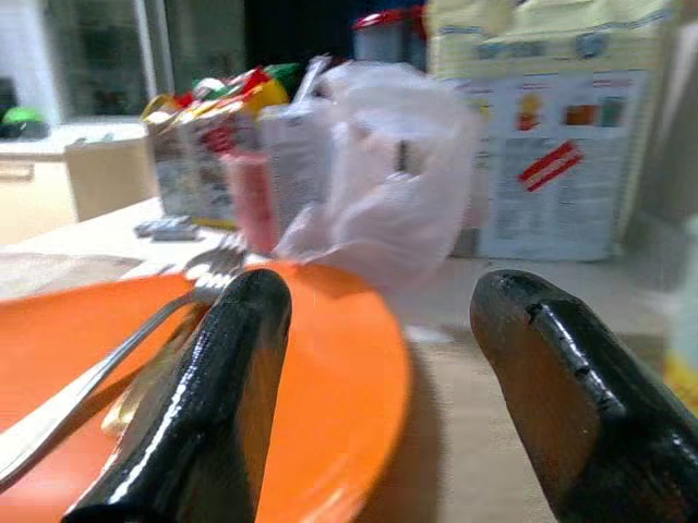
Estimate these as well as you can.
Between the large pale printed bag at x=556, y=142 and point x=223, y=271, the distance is 239 mm.
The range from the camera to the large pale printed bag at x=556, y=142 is 302 mm.
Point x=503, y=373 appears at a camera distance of 90 mm.
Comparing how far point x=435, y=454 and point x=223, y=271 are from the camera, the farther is point x=223, y=271.
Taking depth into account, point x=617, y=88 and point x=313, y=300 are 232 mm apart.
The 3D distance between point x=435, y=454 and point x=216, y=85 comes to 504 mm.
